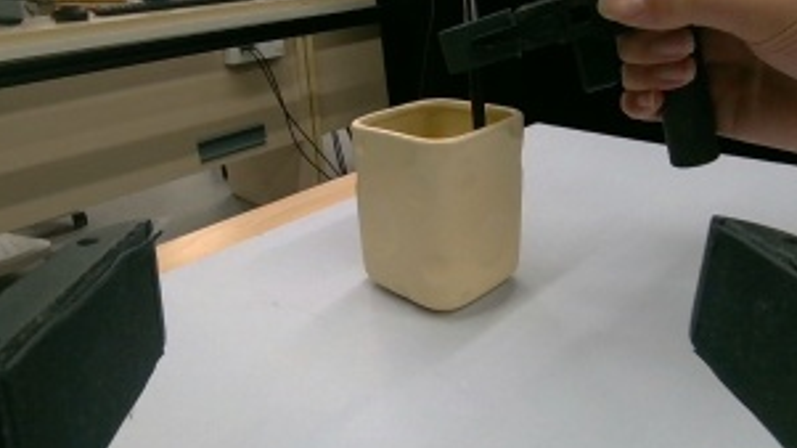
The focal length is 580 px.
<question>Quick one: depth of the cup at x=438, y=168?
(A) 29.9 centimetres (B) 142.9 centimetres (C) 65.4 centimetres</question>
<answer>(A) 29.9 centimetres</answer>
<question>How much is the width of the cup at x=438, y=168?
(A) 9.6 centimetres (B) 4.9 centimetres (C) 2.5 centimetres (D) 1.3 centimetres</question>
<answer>(A) 9.6 centimetres</answer>
